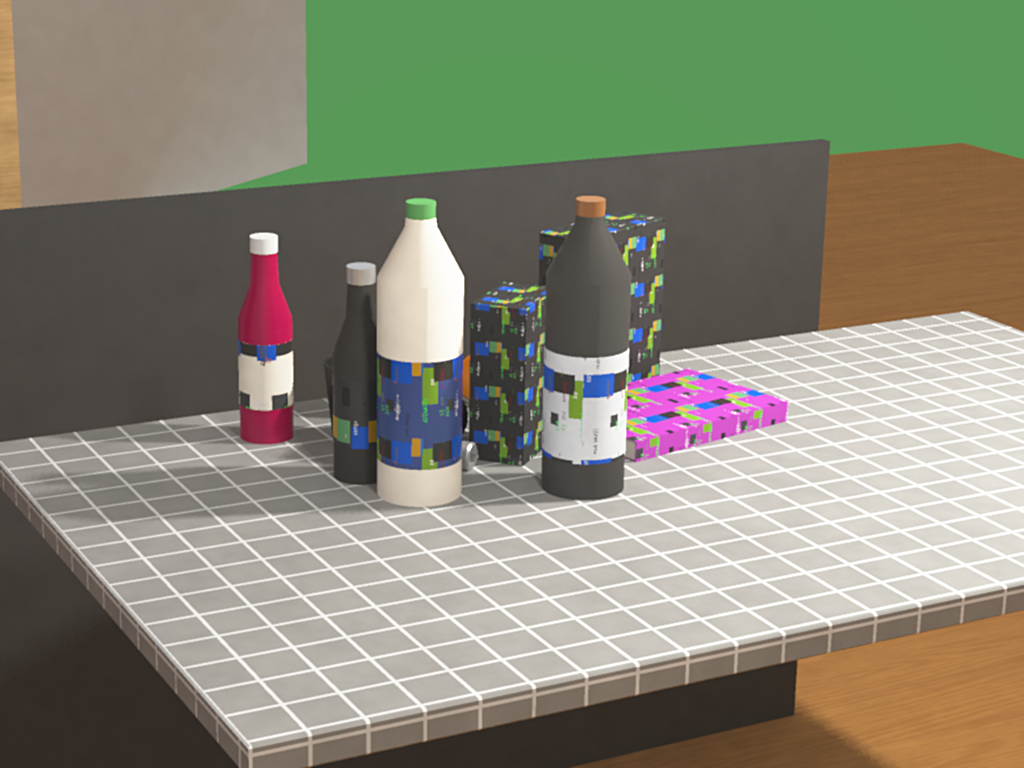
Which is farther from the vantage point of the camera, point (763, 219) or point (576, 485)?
point (763, 219)

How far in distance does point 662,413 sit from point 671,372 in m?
0.164

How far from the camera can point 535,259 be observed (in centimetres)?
304.1

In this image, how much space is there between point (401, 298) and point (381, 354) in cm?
7.0

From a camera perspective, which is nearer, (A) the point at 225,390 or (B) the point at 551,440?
(B) the point at 551,440

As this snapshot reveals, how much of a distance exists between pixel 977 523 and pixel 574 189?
1.040 meters

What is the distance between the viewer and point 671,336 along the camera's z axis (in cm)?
318.9

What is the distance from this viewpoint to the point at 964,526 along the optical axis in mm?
2161

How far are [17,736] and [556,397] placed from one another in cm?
108.0

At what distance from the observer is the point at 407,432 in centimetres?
216.5

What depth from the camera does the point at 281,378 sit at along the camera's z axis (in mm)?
2353

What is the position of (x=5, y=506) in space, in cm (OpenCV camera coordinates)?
(-65.9, 15.9, 276.5)

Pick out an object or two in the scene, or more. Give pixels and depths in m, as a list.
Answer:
- bottle (586, 361): 2.169 m

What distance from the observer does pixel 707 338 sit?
322.1 cm

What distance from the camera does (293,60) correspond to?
7681 mm

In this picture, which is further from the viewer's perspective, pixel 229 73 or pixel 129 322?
pixel 229 73

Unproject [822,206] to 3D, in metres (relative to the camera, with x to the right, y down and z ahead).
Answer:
(0.476, -0.272, 3.256)

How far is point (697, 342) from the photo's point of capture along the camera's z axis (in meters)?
3.214
